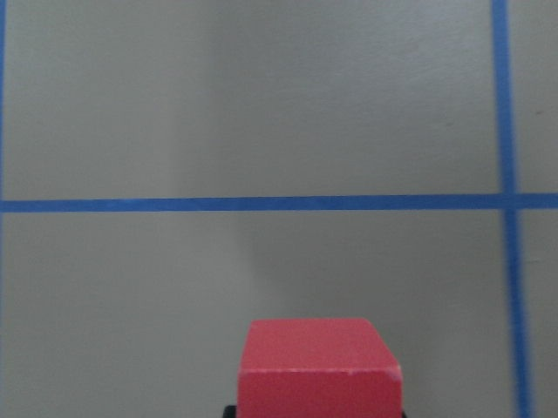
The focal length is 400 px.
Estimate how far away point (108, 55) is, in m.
0.325
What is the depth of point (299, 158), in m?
0.288
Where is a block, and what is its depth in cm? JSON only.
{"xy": [332, 367], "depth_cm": 12.3}
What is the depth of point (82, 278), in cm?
32.0
